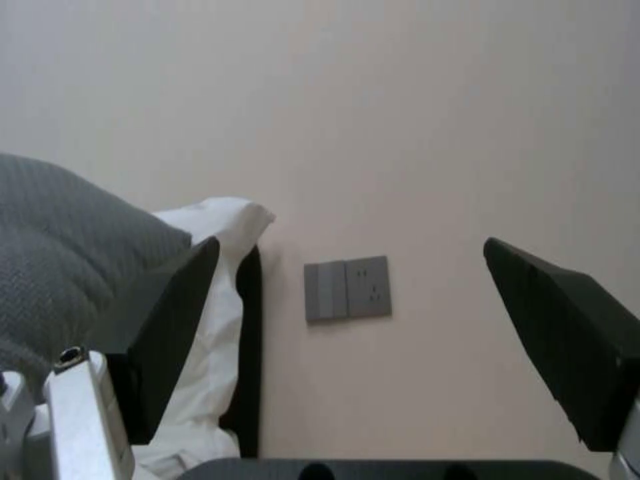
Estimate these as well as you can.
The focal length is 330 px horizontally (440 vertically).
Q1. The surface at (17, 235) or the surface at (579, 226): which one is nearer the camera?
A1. The surface at (17, 235) is the nearer one.

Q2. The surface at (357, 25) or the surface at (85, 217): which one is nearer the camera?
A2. The surface at (85, 217) is the nearer one.

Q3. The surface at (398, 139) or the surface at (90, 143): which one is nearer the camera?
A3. The surface at (398, 139) is the nearer one.

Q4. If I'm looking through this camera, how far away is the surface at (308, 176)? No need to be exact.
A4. The depth is 29in.

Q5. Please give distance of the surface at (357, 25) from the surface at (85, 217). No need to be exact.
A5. 26in or so.

